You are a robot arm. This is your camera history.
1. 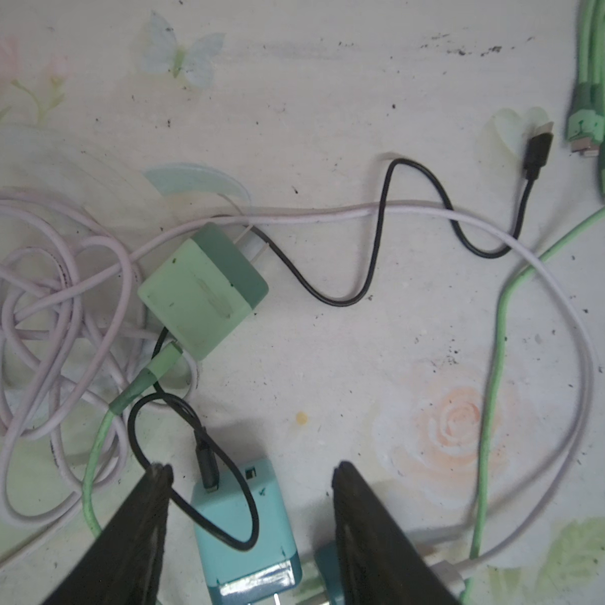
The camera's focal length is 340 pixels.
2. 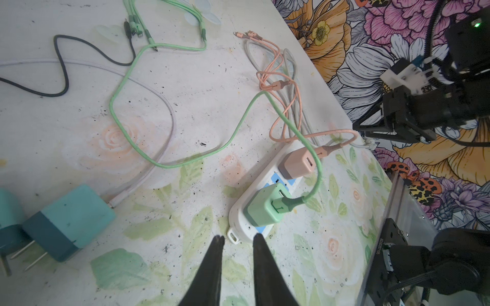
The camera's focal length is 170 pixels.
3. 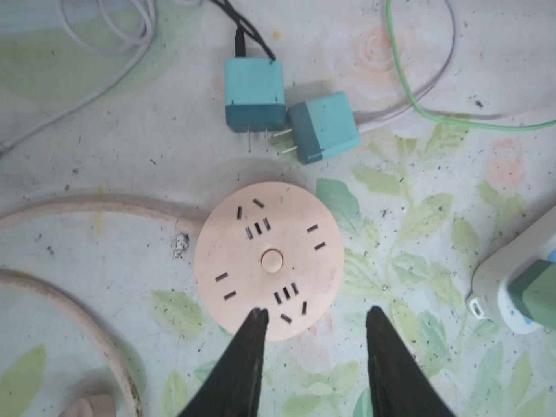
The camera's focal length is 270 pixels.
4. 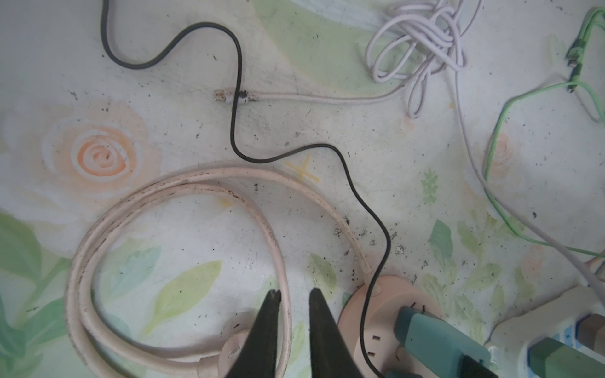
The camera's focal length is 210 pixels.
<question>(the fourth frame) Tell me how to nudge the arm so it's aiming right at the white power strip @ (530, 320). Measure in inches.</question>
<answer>11.3 in to the right and 6.6 in down</answer>
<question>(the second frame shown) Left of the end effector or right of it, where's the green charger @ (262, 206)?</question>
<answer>right</answer>
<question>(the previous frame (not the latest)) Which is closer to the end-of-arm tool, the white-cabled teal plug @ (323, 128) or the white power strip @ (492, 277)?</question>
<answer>the white-cabled teal plug</answer>
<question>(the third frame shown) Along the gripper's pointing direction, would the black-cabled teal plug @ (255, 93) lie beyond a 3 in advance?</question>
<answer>yes</answer>
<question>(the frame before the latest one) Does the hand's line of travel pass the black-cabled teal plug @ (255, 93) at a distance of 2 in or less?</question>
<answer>no</answer>
